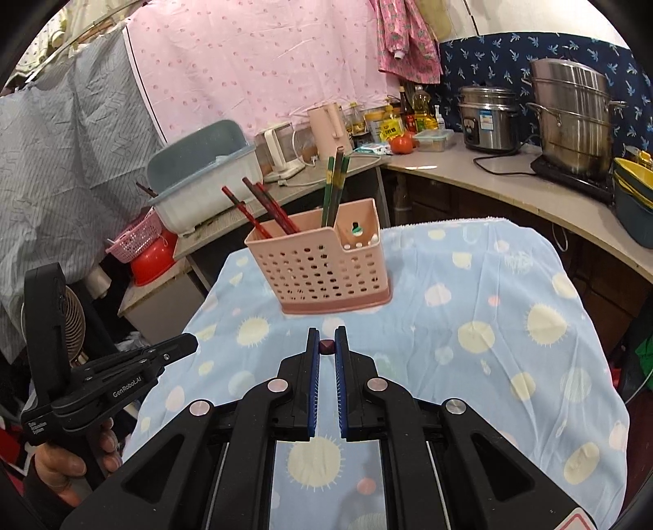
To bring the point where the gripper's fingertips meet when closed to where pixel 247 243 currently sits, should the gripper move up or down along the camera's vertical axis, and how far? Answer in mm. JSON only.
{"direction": "up", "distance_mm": 80}

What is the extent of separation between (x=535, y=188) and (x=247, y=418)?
0.744 meters

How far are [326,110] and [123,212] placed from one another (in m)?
0.943

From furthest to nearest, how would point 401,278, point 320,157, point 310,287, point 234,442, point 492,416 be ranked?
point 320,157
point 401,278
point 310,287
point 492,416
point 234,442

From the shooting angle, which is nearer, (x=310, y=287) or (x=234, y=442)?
(x=234, y=442)

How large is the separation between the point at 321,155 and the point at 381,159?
307 mm

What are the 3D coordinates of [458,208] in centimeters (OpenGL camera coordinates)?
(43.9, 22.4, -75.2)

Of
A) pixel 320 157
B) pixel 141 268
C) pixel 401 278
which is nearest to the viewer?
pixel 401 278

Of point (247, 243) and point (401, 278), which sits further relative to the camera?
point (401, 278)

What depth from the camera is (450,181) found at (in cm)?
62.2

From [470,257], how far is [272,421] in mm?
396

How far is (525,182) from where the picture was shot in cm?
50.4

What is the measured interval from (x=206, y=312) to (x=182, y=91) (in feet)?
2.925

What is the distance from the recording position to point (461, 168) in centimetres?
65.9

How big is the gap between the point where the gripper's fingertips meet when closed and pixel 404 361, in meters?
0.198

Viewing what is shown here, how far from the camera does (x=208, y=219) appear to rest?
810mm

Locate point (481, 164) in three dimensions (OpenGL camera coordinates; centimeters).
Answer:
(49.4, 35.8, -65.3)

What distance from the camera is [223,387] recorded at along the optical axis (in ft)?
1.080

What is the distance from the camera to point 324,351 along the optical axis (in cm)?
12.0

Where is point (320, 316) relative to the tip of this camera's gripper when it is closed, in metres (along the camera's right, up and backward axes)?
(-0.014, -0.029, -0.265)

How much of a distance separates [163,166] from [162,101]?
30.0 cm

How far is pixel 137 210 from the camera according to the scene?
0.823 metres

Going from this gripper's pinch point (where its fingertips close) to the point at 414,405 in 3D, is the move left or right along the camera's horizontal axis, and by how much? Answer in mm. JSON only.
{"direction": "right", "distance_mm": 25}

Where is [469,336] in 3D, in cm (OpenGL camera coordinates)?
(17.7, -7.8, -27.6)

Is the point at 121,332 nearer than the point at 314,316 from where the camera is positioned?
No

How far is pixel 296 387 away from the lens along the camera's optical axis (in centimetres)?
8.0

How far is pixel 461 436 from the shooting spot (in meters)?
0.051
